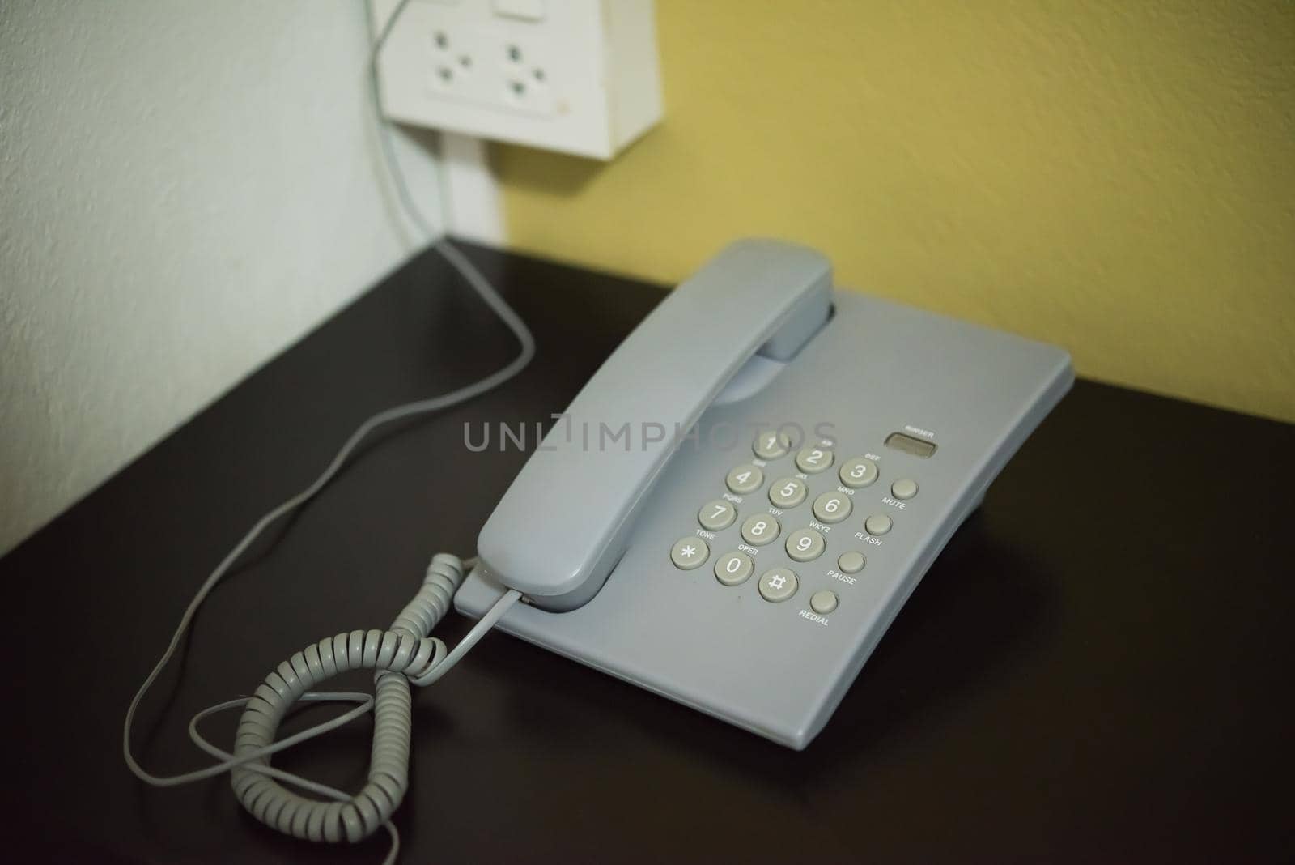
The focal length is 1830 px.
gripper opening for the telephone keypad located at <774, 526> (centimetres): 8
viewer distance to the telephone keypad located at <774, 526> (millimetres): 718
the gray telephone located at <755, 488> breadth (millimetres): 161
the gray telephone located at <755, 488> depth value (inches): 29
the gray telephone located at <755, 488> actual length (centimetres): 23
